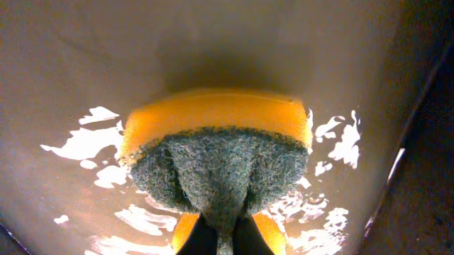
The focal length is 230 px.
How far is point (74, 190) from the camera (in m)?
0.099
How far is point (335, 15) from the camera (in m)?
0.061
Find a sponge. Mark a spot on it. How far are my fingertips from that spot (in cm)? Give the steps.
Where the fingertips would meet: at (225, 209), depth ~ 9.5 cm
Sponge: at (216, 142), depth ~ 6.2 cm
Forward = object depth - fingertip depth = 6.2 - 9.5 = -3.3 cm
Right of the fingertips ~ -0.2 cm
Down from the fingertips ~ -3.0 cm
Total distance = sqrt(forward**2 + right**2 + down**2) = sqrt((-3.3)**2 + (-0.2)**2 + (-3.0)**2) = 4.5 cm
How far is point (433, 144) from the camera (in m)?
0.072
